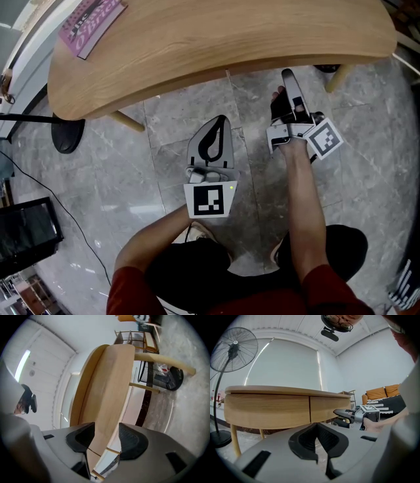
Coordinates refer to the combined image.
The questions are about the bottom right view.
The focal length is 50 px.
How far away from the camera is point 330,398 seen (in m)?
0.267

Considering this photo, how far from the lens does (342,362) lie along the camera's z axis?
1.804 m

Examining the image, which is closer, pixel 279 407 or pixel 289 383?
pixel 279 407

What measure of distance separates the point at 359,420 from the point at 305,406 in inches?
7.87

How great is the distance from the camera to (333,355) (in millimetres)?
1891

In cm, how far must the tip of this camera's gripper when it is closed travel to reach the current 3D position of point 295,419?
9.8

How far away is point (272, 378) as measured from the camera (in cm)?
72.5

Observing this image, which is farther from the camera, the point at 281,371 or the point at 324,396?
the point at 281,371

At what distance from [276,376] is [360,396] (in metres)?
2.346

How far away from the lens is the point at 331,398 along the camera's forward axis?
27.1cm

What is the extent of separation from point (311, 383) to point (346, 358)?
209.2 cm

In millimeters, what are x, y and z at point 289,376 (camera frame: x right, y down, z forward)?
(-524, -448, 911)

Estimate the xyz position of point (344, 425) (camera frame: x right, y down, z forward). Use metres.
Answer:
(0.133, 0.125, 0.192)

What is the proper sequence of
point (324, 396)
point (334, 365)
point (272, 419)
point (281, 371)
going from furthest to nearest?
point (334, 365) → point (281, 371) → point (324, 396) → point (272, 419)

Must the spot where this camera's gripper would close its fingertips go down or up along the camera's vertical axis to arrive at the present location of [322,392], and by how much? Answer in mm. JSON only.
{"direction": "up", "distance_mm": 76}

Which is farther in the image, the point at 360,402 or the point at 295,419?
the point at 360,402

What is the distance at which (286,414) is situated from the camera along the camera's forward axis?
0.149 m

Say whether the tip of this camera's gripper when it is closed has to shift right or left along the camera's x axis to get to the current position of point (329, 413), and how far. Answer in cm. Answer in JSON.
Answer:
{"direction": "right", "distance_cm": 6.7}

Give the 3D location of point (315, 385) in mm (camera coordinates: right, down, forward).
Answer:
(-6, -322, 1221)

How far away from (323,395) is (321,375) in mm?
1334

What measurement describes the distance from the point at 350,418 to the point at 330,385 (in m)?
1.200

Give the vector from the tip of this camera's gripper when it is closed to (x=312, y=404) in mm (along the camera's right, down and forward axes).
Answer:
(-20, -29, 98)

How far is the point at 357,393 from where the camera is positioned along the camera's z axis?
140.1cm

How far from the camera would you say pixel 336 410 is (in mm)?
229

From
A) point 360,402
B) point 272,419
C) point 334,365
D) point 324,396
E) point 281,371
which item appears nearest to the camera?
point 272,419

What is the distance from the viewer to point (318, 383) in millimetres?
1308

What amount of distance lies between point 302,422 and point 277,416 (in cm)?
9.0
